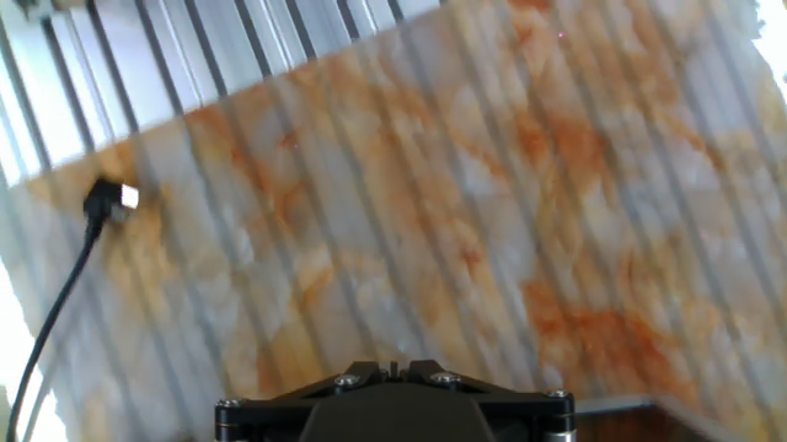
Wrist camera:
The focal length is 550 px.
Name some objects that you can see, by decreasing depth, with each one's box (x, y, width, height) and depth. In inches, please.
- corrugated metal panel: [0, 0, 396, 185]; 18.7 in
- black cable: [6, 178, 132, 264]; 17.3 in

